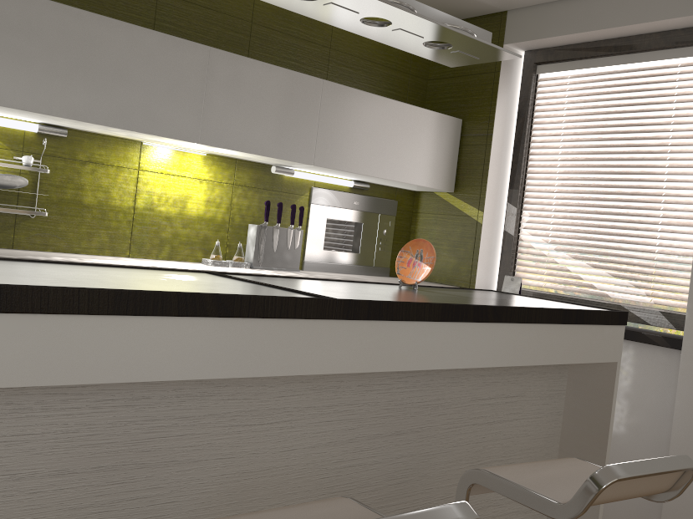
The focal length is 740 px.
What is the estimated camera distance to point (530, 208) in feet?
13.8

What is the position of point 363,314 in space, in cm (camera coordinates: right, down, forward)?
(4, 15, 197)

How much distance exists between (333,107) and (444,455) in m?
1.89

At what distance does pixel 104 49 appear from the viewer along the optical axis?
9.65 ft

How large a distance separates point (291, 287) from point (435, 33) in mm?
955

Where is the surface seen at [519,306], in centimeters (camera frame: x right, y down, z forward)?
(58, 16, 251)

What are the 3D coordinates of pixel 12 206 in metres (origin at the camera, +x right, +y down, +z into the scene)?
(-1.40, -0.22, 3.09)

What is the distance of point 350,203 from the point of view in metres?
4.28

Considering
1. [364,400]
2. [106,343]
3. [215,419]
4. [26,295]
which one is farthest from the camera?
[364,400]

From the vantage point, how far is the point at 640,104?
3.75 metres

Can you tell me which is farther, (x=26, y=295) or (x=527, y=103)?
(x=527, y=103)

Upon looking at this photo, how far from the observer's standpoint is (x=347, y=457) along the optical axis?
2267 millimetres

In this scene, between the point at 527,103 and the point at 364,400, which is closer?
the point at 364,400

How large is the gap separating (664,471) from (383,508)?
37.4 inches

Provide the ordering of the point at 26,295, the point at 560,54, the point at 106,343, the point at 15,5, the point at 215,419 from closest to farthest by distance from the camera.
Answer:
the point at 26,295, the point at 106,343, the point at 215,419, the point at 15,5, the point at 560,54

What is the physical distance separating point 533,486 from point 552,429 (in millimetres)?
1222

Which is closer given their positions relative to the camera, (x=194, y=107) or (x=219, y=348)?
(x=219, y=348)

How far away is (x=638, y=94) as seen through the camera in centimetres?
1249

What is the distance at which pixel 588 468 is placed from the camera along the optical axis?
2046 millimetres

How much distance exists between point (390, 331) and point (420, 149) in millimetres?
2282

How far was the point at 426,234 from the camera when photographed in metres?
4.53

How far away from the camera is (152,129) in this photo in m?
3.11

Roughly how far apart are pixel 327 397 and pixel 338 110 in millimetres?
1939
